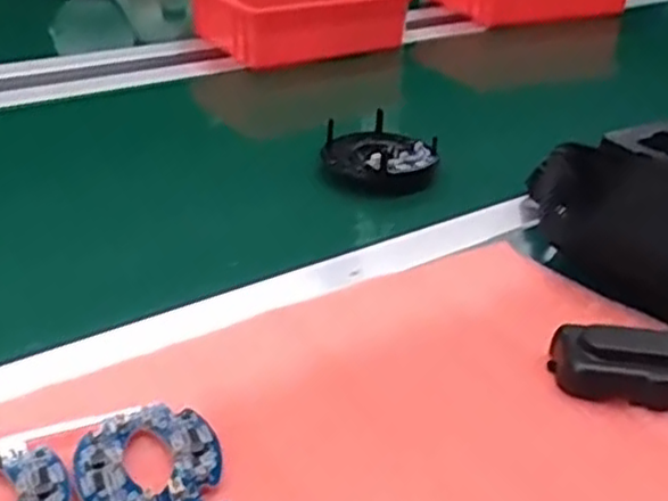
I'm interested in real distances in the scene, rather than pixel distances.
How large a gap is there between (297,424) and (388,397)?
0.052 metres

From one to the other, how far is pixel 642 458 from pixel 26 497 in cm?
30.2

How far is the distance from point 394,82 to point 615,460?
0.820 metres

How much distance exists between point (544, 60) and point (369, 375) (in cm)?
96.3

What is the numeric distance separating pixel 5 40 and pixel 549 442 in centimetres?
114.2

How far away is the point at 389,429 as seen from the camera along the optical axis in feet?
1.343

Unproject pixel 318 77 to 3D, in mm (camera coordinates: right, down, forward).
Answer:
(-22, -243, 1117)

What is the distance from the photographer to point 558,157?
0.609 m

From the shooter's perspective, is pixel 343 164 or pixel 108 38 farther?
pixel 108 38

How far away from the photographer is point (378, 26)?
100.2 cm

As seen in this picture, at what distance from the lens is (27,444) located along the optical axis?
0.387 meters

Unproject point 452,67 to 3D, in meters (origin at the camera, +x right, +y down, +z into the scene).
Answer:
(0.195, -0.301, 1.301)

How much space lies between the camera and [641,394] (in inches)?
17.27

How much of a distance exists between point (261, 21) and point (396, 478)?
25.76 inches

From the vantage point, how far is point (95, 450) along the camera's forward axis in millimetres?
383

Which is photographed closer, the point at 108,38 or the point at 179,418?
the point at 179,418

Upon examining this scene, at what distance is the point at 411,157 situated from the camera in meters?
0.682

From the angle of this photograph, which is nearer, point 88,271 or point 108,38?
point 88,271

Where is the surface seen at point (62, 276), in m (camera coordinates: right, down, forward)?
(-0.284, 0.027, 0.834)

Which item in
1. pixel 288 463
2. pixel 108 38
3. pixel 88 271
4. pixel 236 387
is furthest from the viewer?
pixel 108 38

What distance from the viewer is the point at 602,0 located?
121.9 cm

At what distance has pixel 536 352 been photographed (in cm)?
47.6

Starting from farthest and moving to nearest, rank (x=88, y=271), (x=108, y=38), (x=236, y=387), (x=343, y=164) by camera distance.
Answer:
1. (x=108, y=38)
2. (x=88, y=271)
3. (x=343, y=164)
4. (x=236, y=387)
